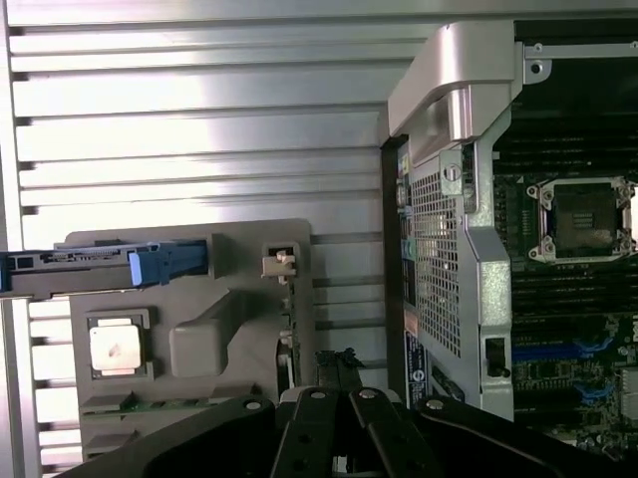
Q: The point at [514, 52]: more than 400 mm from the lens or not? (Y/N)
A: N.
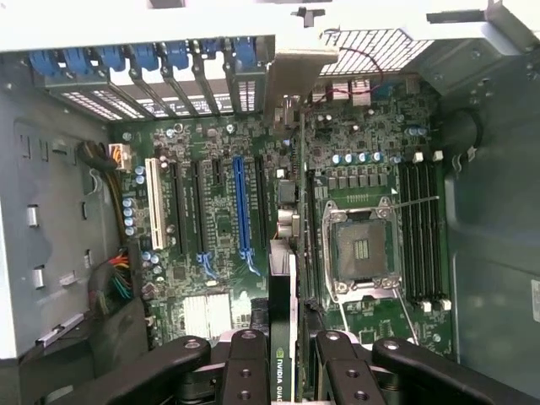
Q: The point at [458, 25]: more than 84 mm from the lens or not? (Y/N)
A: Y.
